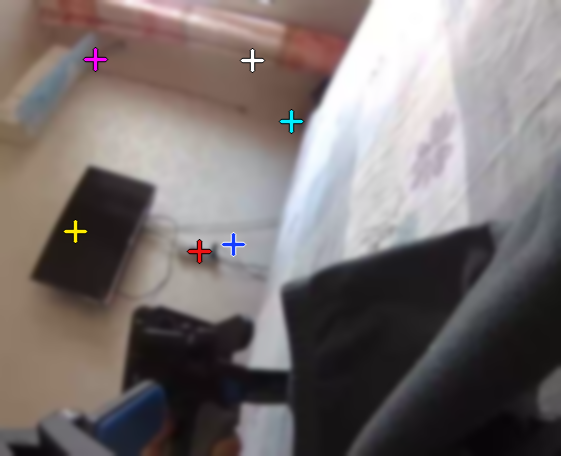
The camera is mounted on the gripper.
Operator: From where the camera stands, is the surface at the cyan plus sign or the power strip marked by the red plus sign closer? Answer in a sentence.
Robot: Of the power strip marked by the red plus sign and the surface at the cyan plus sign, the one nearer the lens is the power strip marked by the red plus sign.
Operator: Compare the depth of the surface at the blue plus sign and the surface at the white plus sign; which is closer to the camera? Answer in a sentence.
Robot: When the surface at the blue plus sign and the surface at the white plus sign are compared by distance to the camera, the closer is the surface at the blue plus sign.
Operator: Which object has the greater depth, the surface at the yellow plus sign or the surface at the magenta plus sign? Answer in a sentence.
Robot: Comparing the surface at the yellow plus sign with the surface at the magenta plus sign, the object at greater depth is the surface at the magenta plus sign.
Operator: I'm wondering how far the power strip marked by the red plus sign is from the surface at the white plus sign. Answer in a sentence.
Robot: The direct distance between the surface at the white plus sign and the power strip marked by the red plus sign works out to 1.42 m.
